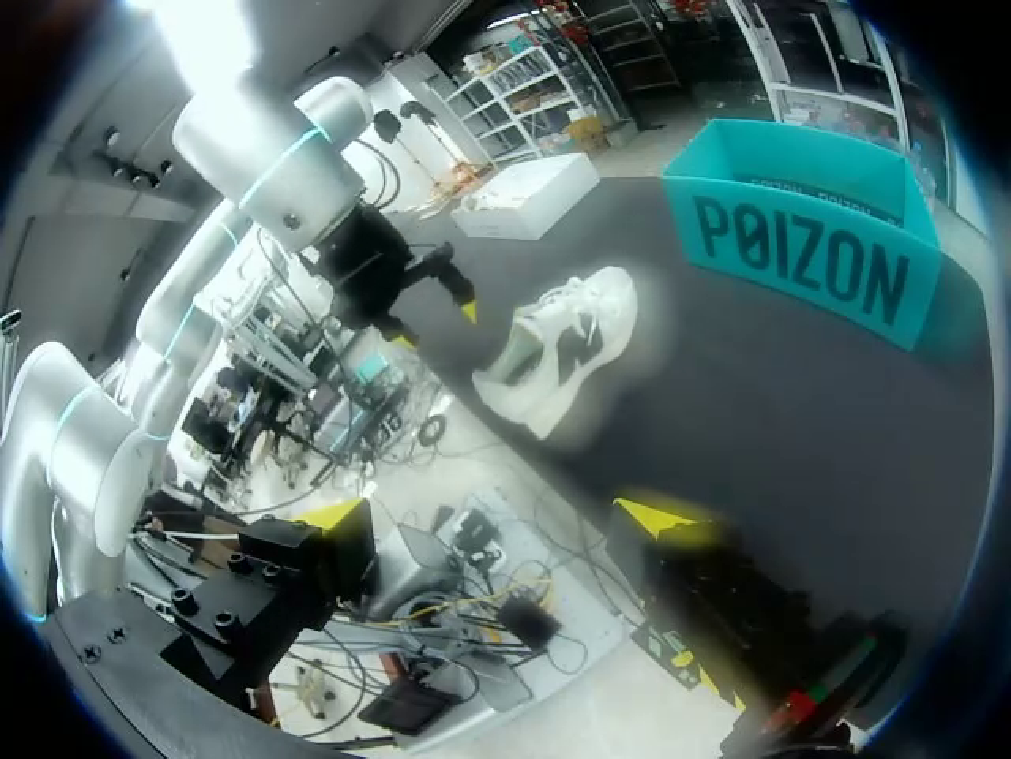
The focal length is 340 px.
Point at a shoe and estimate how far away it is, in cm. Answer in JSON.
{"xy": [571, 332], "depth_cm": 39.9}
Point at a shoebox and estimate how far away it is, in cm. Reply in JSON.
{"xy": [528, 196], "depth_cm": 70.0}
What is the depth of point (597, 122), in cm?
265.2
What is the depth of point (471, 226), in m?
0.95
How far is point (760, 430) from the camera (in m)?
0.27
